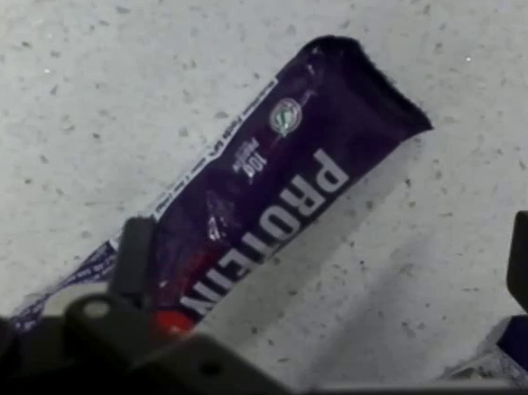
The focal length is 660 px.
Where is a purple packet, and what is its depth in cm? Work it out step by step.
Location: (327, 121)
Edges: (222, 135), (301, 230)
Span in pixels = √((301 - 222)² + (230 - 135)²) = 124 px
Actual span ≈ 3.4 cm
Distance from the camera = focal length · actual span / span in pixels = 660 · 3.4 / 124 = 18.1 cm
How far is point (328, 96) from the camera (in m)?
0.17
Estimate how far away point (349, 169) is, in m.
0.18
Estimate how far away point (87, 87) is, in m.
0.19
